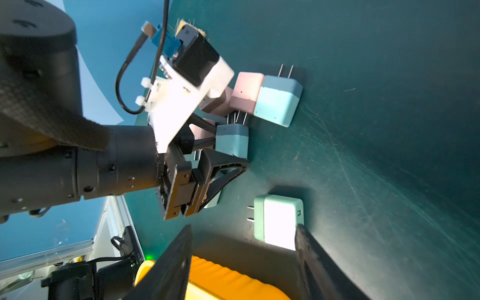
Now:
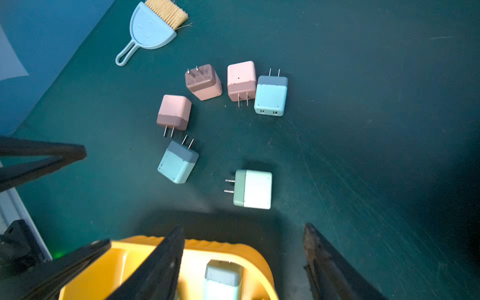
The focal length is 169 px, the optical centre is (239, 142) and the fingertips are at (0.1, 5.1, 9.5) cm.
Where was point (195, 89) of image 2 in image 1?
[209, 110]
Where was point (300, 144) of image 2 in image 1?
[338, 157]
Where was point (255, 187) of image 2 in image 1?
[277, 220]
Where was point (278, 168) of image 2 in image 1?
[311, 191]
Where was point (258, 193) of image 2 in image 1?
[281, 228]
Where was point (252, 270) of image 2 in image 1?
out of view
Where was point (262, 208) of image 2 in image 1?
[287, 248]
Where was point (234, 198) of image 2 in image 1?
[255, 232]
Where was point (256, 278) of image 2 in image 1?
out of view
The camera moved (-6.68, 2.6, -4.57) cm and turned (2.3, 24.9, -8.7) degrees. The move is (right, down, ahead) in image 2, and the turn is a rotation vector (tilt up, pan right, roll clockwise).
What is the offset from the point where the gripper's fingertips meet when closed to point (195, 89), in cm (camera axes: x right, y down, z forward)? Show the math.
Same point in image 1: (209, 110)
Lens distortion: small
With the camera's turn undone = (209, 110) rotated by (-2.3, -24.9, 8.7) degrees = (128, 100)
Shift in x = 128 - 195 = -67 px
Pixels from centre = 128 - 239 = -111 px
Depth = (focal length × move right - pixels from centre × move ahead) / shift = (169 × (-6.68) - (-111) × (-4.57)) / (-67) = (-1128.92 - 507.27) / (-67) = -1636.19 / (-67) = 24.4 cm
Right of the camera ≈ -6.4 cm
Down from the camera ≈ -7.2 cm
Offset = (right, down, depth) - fingertips = (-6.4, -7.2, 24.4) - (0.1, 5.1, 9.5) = (-6.5, -12.3, 14.9) cm
Between the fingers? no
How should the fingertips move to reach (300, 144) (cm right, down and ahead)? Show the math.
Same point in image 1: (338, 157)
Lens distortion: small
With the camera's turn undone = (338, 157) rotated by (-2.3, -24.9, 8.7) degrees = (252, 169)
Shift in x = 252 - 300 = -48 px
Pixels from centre = 252 - 239 = 13 px
Depth = (focal length × move right - pixels from centre × move ahead) / shift = (169 × (-6.68) - 13 × (-4.57)) / (-48) = (-1128.92 - (-59.41)) / (-48) = -1069.51 / (-48) = 22.3 cm
Right of the camera = (x - centre x) × depth / focal length = (300 - 239) × 22.3 / 169 = 8.0 cm
Down from the camera = (y - centre y) × depth / focal length = (144 - 142) × 22.3 / 169 = 0.3 cm
Offset = (right, down, depth) - fingertips = (8.0, 0.3, 22.3) - (0.1, 5.1, 9.5) = (7.9, -4.8, 12.8) cm
Between the fingers? no
